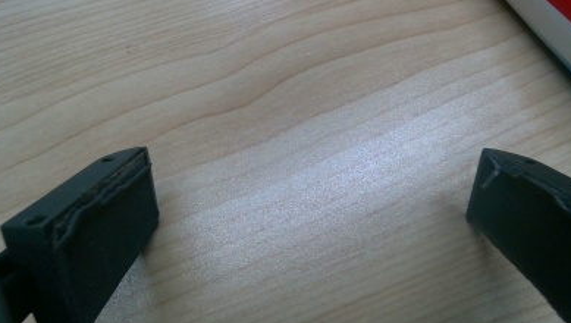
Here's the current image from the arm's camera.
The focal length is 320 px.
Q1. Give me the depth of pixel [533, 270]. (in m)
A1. I'd say 0.064 m.

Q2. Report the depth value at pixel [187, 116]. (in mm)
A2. It's about 112 mm away.

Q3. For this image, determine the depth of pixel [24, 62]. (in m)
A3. Pixel [24, 62] sits about 0.121 m away.

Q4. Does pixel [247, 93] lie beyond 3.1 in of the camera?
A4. yes

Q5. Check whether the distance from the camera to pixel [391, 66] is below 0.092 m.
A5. no

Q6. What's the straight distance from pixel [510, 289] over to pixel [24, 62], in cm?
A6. That's roughly 18.2 cm.

